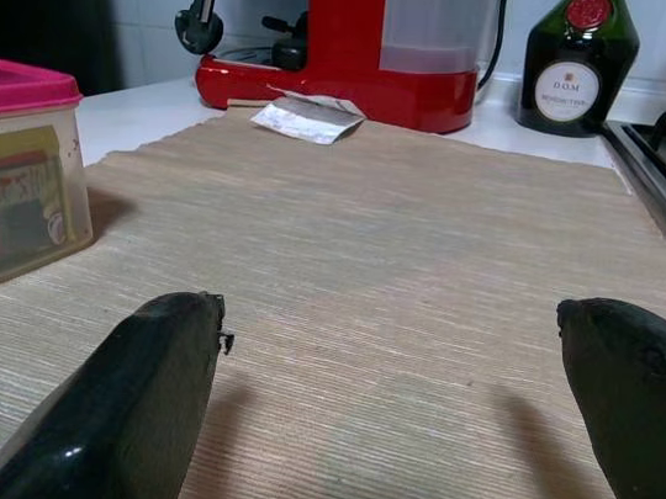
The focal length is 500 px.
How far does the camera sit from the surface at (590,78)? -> 17.7 inches from the camera.
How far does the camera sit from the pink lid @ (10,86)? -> 6.8 inches from the camera.
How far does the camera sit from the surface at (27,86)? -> 7.0 inches from the camera.
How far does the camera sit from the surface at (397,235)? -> 9.7 inches from the camera.
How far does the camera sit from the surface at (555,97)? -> 18.4 inches from the camera.
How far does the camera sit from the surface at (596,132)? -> 19.0 inches from the camera.
